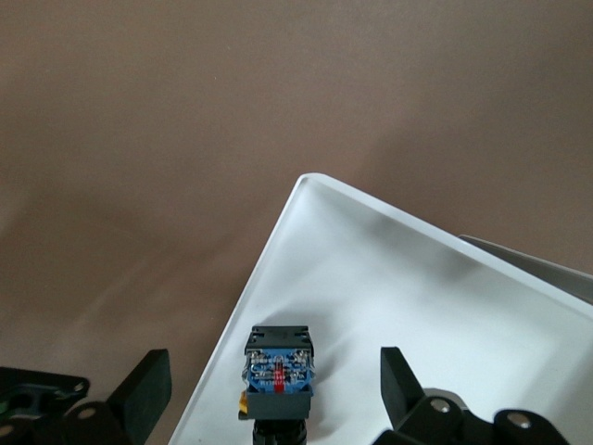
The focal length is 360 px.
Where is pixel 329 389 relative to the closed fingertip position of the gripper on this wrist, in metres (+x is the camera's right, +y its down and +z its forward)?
(0.029, 0.038, 0.047)

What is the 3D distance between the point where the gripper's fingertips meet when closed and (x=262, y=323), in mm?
34

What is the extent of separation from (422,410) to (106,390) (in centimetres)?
37.0

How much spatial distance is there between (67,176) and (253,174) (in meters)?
0.175

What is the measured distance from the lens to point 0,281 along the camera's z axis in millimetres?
348

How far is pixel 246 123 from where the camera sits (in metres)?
0.328

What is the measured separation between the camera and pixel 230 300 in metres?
0.352

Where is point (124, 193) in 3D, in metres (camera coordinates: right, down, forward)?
(-0.164, -0.029, 0.336)

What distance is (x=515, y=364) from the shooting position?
0.201 m

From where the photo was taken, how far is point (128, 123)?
327 millimetres

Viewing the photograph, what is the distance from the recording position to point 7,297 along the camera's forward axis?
35.0 centimetres

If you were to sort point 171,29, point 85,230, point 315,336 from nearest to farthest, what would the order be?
point 315,336, point 171,29, point 85,230

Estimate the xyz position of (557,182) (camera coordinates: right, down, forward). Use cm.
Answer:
(24.7, -4.0, 33.9)

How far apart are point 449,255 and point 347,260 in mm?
54

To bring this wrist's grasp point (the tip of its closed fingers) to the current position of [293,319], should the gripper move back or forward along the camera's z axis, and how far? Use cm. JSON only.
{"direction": "forward", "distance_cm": 3.3}

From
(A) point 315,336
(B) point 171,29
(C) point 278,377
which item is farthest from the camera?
(B) point 171,29

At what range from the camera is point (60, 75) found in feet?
1.052

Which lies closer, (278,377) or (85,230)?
(278,377)

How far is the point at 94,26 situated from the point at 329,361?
34.1 cm

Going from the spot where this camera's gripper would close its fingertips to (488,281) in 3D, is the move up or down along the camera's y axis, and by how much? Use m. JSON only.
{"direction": "up", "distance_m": 0.029}

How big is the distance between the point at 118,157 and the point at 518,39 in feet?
1.251

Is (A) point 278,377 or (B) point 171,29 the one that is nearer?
(A) point 278,377

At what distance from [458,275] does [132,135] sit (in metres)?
0.296

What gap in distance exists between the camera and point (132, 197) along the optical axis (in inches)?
13.26

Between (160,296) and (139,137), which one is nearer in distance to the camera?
(139,137)

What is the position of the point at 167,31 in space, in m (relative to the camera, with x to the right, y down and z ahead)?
(-0.117, -0.171, 0.317)

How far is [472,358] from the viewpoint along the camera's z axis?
8.10 inches
